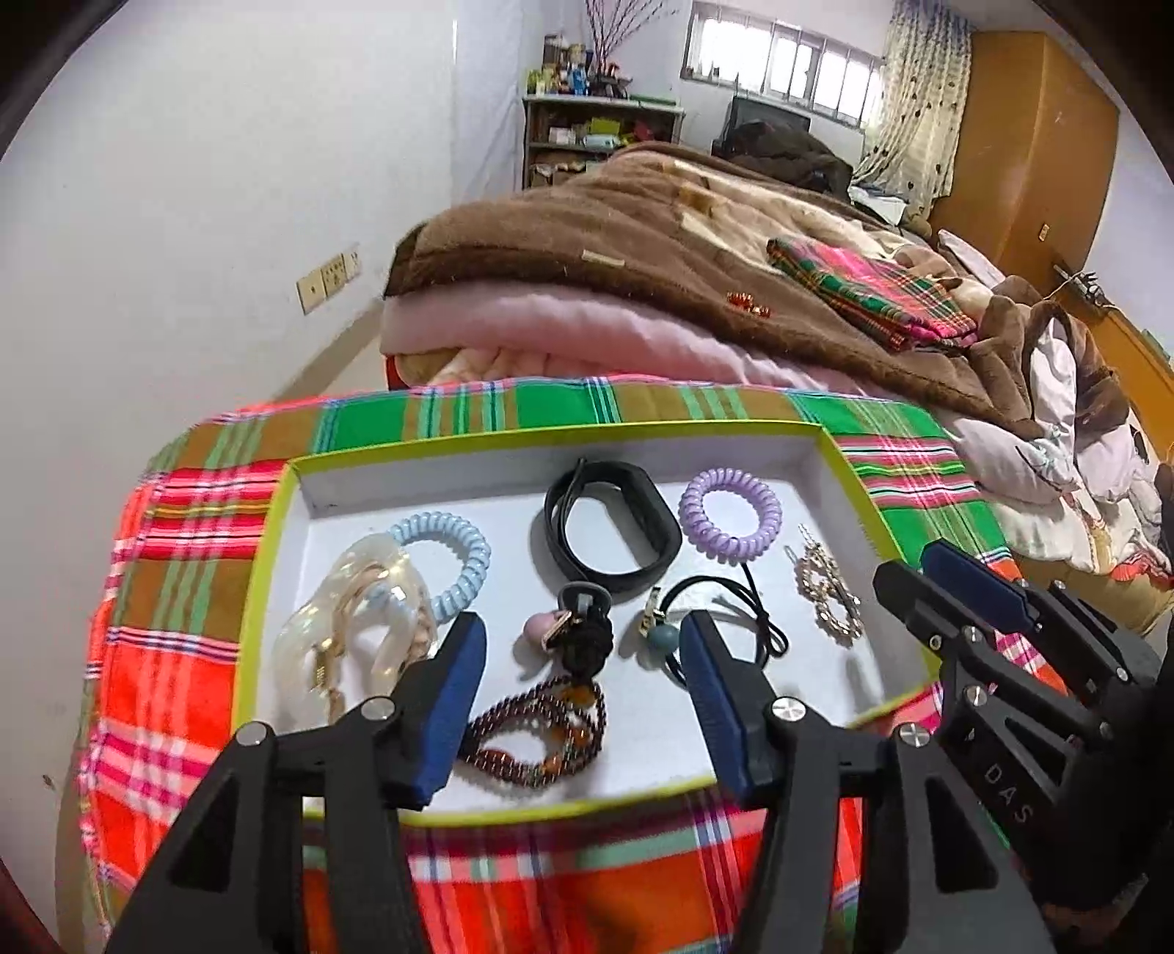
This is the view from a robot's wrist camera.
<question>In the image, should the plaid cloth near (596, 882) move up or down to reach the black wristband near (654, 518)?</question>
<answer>Up</answer>
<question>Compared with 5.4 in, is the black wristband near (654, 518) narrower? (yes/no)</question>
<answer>Yes</answer>
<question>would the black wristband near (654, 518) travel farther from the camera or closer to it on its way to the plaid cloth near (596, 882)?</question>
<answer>Closer</answer>
